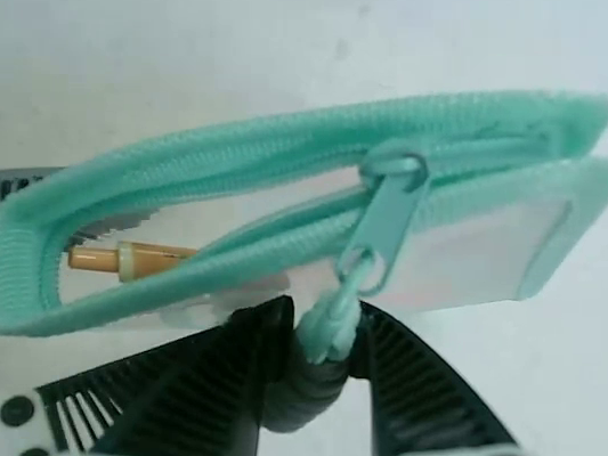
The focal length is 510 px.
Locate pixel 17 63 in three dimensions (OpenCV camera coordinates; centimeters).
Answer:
(-16.0, -9.2, 30.0)

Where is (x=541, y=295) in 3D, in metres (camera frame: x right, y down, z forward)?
(0.149, 0.043, 0.315)

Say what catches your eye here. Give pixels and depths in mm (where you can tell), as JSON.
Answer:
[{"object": "teal pouch", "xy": [302, 148]}, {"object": "tan pen", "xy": [131, 259], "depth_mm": 138}]

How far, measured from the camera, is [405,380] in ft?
0.331

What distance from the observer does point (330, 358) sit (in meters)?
0.121

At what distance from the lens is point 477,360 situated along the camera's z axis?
1.012ft

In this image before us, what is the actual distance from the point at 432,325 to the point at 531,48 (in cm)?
18.8

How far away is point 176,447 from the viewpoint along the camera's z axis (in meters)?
0.084

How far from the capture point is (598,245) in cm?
32.1

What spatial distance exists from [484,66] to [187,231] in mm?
210

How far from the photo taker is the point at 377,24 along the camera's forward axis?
1.048ft

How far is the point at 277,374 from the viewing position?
123 mm

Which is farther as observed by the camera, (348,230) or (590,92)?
(590,92)

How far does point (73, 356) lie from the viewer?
0.286m

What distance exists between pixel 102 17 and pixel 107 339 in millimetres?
183

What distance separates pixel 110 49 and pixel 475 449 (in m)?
0.298

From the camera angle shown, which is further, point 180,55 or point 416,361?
point 180,55
